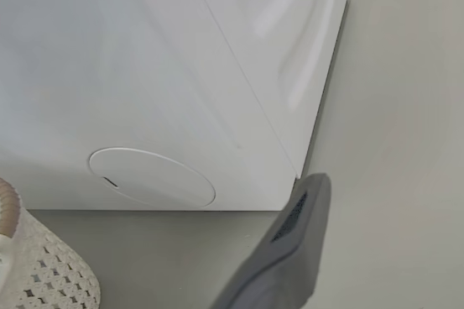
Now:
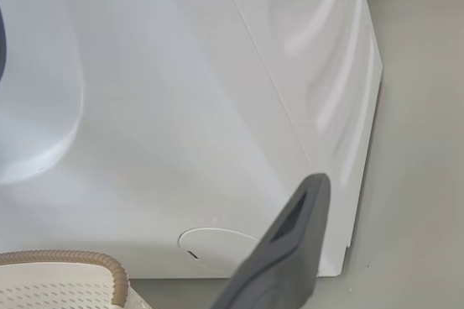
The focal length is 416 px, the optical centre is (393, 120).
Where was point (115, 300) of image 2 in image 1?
[1, 228]
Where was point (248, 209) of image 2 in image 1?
[164, 128]
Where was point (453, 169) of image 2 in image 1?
[421, 98]
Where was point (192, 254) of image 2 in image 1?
[109, 181]
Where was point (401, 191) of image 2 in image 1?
[361, 120]
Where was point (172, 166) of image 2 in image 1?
[57, 69]
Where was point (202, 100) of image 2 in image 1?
out of view
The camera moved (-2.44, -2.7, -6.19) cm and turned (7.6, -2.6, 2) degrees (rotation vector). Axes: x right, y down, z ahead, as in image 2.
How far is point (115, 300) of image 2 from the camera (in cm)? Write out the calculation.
Same point in image 1: (1, 228)
Lens distortion: too large to triangulate
Depth by eye ≈ 34.7 cm
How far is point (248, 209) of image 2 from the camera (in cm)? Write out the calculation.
Same point in image 1: (164, 128)
Lens distortion: small
Corrected for the turn = (164, 128) rotated by (-7.6, 2.6, -2) degrees = (187, 190)
Parallax in x = 187 - 248 = -61 px
Pixels from centre = 187 - 393 = -206 px
Depth = (focal length · move right - pixels from centre · move ahead) / parallax = (416 · (-2.44) - (-206) · (-6.19)) / (-61) = (-1015.04 - 1275.14) / (-61) = -2290.18 / (-61) = 37.5 cm
